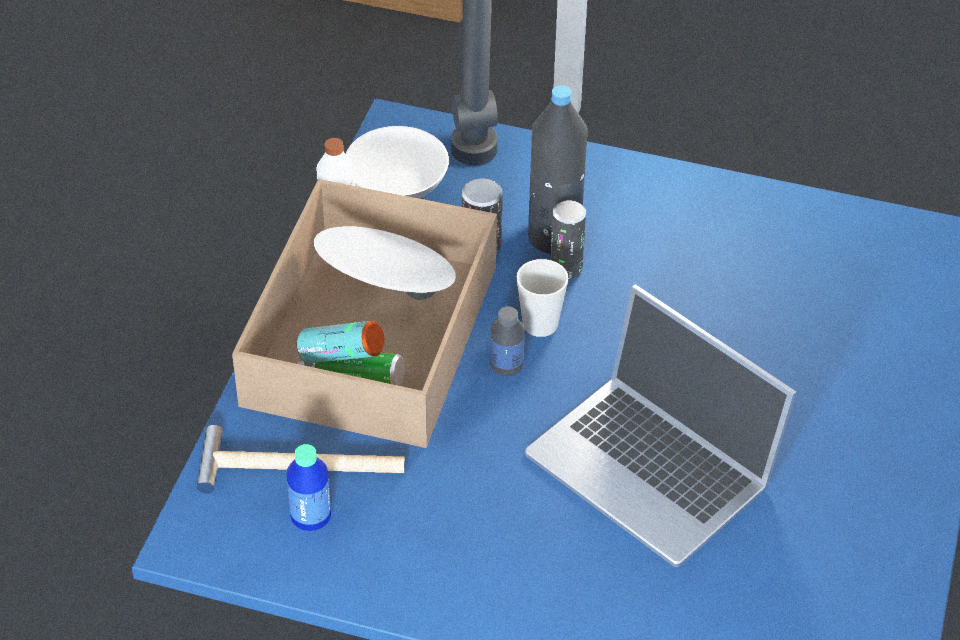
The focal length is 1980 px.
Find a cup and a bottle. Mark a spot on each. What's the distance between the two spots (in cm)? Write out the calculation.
Cup: at (541, 295), depth ~ 305.4 cm
Bottle: at (555, 164), depth ~ 312.3 cm
Difference across the image ~ 20.9 cm
Depth difference = 312.3 - 305.4 = 6.9 cm
Total distance = sqrt(difference across the image**2 + depth difference**2) = sqrt(20.9**2 + 6.9**2) = 22.0 cm
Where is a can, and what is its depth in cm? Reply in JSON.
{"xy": [340, 342], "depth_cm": 293.2}
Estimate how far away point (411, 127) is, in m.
3.40
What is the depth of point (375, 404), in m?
2.94
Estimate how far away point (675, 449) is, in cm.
296.4
